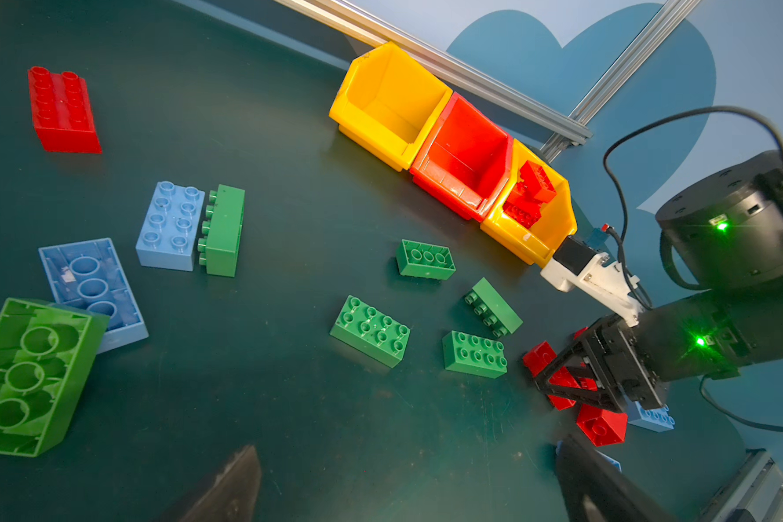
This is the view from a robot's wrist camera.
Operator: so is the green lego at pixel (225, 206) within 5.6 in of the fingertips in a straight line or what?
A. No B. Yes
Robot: A
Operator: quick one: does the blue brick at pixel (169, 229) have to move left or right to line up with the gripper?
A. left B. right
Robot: B
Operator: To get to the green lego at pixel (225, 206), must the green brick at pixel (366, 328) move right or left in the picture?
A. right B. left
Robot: B
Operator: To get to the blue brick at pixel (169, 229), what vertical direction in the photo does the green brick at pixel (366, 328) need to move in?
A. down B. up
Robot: B
